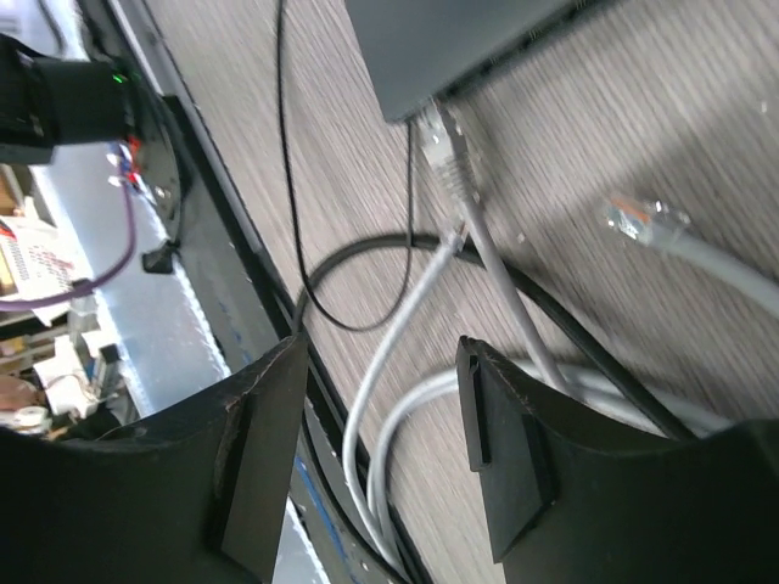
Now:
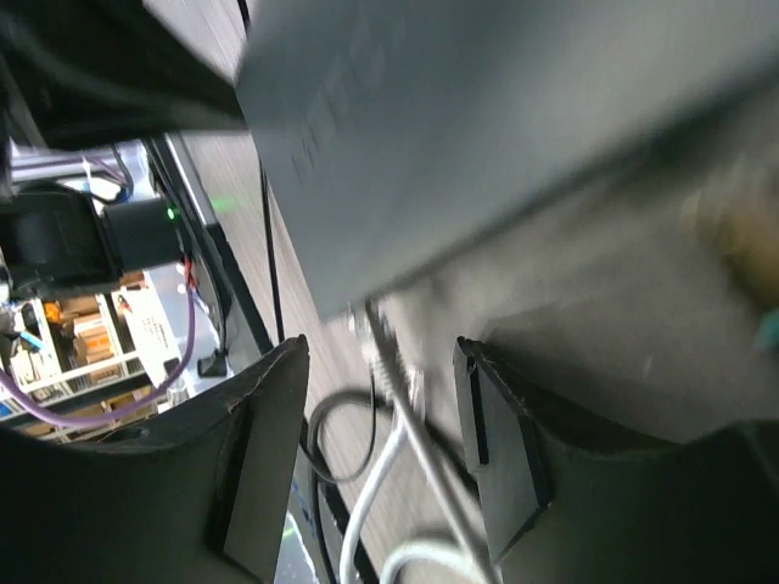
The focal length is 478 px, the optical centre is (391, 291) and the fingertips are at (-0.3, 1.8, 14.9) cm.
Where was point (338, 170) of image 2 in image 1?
out of view
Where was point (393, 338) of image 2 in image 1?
[464, 140]
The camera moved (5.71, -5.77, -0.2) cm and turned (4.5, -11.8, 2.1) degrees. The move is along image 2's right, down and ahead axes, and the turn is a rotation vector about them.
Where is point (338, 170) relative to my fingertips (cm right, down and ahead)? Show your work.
In image 1: out of view, so can't triangulate
Depth by eye ≈ 13.4 cm
Right of the camera = (x - centre x) × depth / focal length = (338 - 391) × 13.4 / 478 = -1.5 cm
Down from the camera = (y - centre y) × depth / focal length = (170 - 291) × 13.4 / 478 = -3.4 cm
Offset = (right, down, depth) - fingertips = (-1.5, -3.4, 13.4) - (-0.3, 1.8, 14.9) = (-1.2, -5.2, -1.5) cm
Between the fingers? no
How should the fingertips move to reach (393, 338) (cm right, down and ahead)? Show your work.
In image 1: (464, 140)
Lens distortion: small
With the camera's turn undone = (464, 140) rotated by (-4.5, 11.8, -2.1) degrees = (561, 169)
Shift in y = 169 - 338 = -169 px
Pixels from centre = 169 - 291 = -122 px
Depth = (focal length × move down - pixels from centre × move ahead) / shift = (478 × (-5.77) - (-122) × (-0.2)) / (-169) = (-2758.06 - 24.4) / (-169) = -2782.46 / (-169) = 16.5 cm
Right of the camera = (x - centre x) × depth / focal length = (393 - 391) × 16.5 / 478 = 0.1 cm
Down from the camera = (y - centre y) × depth / focal length = (338 - 291) × 16.5 / 478 = 1.6 cm
Offset = (right, down, depth) - fingertips = (0.1, 1.6, 16.5) - (-0.3, 1.8, 14.9) = (0.4, -0.2, 1.6) cm
Between the fingers? maybe
